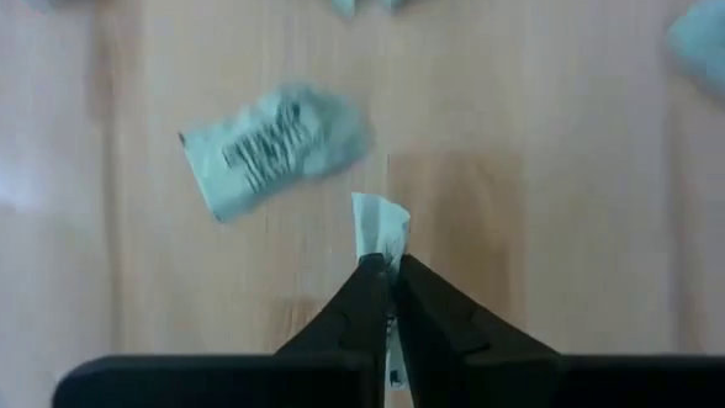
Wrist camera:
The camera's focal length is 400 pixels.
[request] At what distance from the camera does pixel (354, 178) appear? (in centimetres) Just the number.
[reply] 13.4
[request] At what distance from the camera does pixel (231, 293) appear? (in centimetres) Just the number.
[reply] 13.7
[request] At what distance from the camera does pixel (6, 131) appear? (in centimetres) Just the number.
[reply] 14.6
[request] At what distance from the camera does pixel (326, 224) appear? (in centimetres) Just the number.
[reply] 13.5
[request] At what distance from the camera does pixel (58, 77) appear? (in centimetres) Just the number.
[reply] 14.5
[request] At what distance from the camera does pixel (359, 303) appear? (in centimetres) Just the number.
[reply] 7.5
